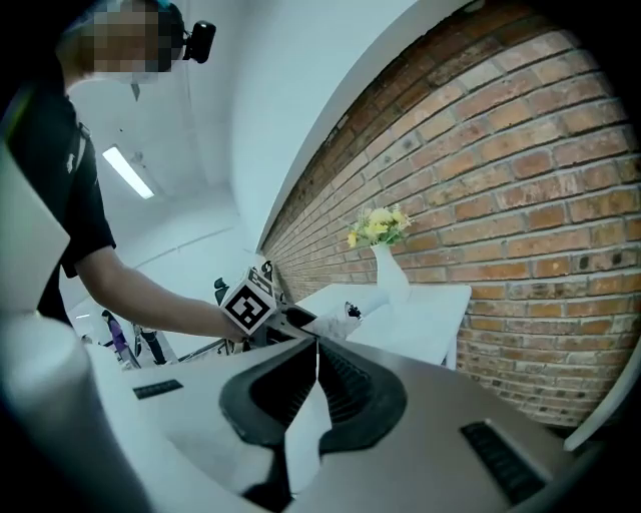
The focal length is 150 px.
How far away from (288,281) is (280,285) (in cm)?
64.4

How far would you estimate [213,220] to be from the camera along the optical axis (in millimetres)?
2590

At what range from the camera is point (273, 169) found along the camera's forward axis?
0.802 meters

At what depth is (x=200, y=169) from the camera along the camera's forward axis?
2.000 meters

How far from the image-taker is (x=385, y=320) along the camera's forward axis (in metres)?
0.394

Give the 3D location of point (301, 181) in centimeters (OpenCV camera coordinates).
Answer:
(-11.7, -47.7, 86.7)

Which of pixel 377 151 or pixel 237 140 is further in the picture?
pixel 237 140

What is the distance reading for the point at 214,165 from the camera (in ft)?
6.805

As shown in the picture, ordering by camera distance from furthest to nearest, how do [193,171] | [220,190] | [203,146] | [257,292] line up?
[220,190]
[193,171]
[203,146]
[257,292]

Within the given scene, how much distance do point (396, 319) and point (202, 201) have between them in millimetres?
3613

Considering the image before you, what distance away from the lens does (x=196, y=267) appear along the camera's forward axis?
7.801 feet

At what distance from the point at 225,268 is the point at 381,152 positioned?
119.23 inches

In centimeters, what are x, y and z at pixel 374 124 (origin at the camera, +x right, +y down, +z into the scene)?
(17.5, -44.7, 38.9)

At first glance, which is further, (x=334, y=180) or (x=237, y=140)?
(x=237, y=140)

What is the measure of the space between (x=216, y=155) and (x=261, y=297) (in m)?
2.896

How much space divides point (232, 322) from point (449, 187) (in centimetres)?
57.3

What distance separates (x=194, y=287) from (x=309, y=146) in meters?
3.058

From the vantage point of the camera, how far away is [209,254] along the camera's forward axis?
251.2 cm

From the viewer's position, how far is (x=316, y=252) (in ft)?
3.430

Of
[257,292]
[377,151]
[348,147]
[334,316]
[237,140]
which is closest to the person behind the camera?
[257,292]

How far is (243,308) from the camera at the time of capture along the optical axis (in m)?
0.202

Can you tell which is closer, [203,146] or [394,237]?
[394,237]

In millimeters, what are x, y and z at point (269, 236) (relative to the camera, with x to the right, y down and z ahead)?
(-704, -311, 2013)
